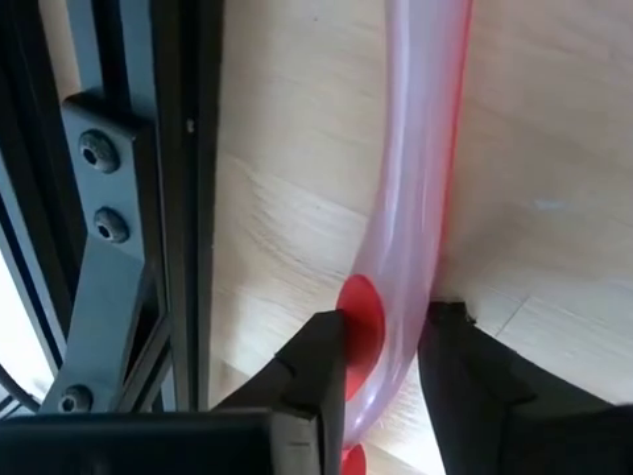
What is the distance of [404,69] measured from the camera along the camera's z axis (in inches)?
2.66

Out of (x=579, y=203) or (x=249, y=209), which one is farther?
(x=249, y=209)

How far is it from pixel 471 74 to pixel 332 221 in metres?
0.041

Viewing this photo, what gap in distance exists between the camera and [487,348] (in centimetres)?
7.5

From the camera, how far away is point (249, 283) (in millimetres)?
118

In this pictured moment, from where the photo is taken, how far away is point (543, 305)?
88mm

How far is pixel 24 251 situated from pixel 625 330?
0.483 ft

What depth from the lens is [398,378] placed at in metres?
0.105

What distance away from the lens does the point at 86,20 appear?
0.074 metres

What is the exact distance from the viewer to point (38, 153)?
0.106 meters

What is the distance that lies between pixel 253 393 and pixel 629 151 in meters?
0.070

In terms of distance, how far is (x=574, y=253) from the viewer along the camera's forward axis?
7.9 centimetres

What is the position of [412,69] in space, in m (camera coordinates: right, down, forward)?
(0.015, -0.027, 0.067)

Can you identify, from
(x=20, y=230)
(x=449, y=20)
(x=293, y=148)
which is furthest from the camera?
(x=20, y=230)

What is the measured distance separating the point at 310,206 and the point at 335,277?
0.77 inches

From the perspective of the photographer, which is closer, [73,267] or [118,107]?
[118,107]

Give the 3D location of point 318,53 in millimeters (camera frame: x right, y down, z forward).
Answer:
(0, -32, 74)

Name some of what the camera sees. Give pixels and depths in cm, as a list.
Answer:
- red brush (420, 198): 7.9 cm
